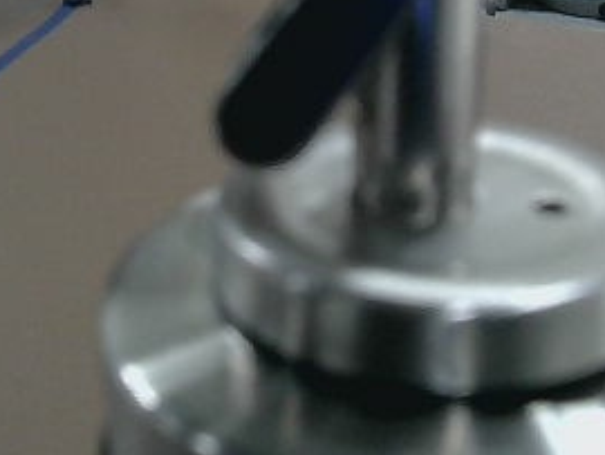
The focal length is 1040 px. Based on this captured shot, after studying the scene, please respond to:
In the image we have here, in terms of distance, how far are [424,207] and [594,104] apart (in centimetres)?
40.8

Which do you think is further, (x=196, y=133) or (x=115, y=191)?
(x=196, y=133)

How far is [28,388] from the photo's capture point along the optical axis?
36.4 centimetres

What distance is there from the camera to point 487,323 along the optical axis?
0.130 meters

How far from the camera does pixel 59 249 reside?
430 millimetres

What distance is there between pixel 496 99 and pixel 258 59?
0.415 meters

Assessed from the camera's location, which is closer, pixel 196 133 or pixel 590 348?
pixel 590 348

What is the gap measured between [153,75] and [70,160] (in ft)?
0.295

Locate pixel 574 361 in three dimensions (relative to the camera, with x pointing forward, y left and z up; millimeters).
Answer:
(134, -35, -17)

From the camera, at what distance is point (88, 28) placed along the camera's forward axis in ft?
1.980

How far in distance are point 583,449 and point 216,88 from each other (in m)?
0.432

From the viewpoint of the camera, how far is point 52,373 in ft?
1.214

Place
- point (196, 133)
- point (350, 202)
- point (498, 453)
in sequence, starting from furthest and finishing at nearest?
1. point (196, 133)
2. point (350, 202)
3. point (498, 453)

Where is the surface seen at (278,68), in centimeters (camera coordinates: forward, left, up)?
(13.0, 0.3, 2.0)

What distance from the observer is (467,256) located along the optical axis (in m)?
0.139

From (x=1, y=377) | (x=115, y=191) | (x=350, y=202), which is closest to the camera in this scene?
(x=350, y=202)

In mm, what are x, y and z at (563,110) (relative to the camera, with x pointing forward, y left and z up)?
(521, -131, 59)

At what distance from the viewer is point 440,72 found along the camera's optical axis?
13.8 cm

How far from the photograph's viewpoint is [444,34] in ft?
0.446

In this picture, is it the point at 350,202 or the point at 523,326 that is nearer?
the point at 523,326

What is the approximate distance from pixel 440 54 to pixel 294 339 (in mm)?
42

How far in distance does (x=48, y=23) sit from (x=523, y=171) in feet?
1.632

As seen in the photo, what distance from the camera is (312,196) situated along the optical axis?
15.3cm
